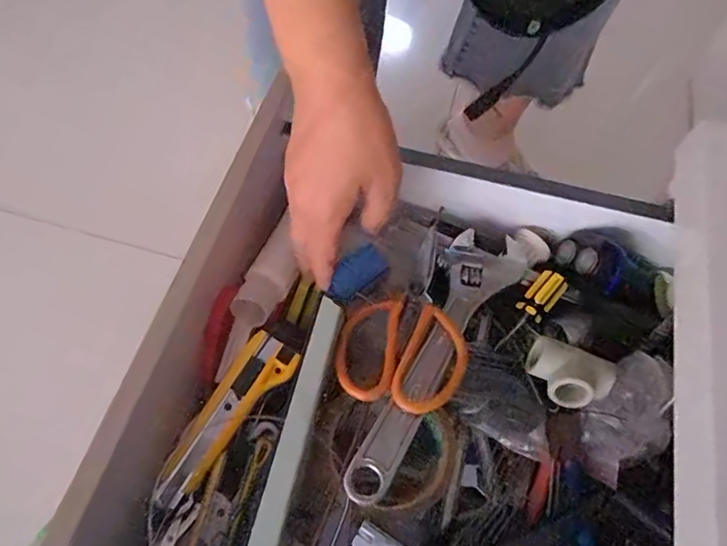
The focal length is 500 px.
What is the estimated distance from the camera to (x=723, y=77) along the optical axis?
2.325 feet

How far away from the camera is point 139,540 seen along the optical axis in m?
0.332

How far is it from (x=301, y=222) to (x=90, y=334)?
1.644 feet

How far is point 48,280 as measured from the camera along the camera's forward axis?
644mm

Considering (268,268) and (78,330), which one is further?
(78,330)

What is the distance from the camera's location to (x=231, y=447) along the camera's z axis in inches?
13.94

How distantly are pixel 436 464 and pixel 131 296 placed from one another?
1.796 feet

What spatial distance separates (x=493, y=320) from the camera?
1.343 ft

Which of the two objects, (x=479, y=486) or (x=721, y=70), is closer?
(x=479, y=486)

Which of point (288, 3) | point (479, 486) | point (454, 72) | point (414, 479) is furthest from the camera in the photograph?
point (454, 72)

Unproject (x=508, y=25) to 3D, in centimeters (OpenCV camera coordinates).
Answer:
(10.6, -18.0, 38.1)

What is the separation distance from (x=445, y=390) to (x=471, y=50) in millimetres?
478

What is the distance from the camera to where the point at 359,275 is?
408 mm

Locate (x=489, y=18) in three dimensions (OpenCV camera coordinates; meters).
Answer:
(0.090, -0.182, 0.373)

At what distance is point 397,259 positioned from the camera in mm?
418

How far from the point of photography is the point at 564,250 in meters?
0.427

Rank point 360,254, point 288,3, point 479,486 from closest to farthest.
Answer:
point 288,3
point 479,486
point 360,254

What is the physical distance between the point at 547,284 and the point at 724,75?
531 mm

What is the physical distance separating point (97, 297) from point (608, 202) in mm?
633

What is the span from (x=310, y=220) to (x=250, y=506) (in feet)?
0.667

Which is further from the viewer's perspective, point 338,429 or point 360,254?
point 360,254

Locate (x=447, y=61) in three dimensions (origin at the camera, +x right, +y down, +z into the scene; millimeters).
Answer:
(107, -268, 660)

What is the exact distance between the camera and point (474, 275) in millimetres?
404
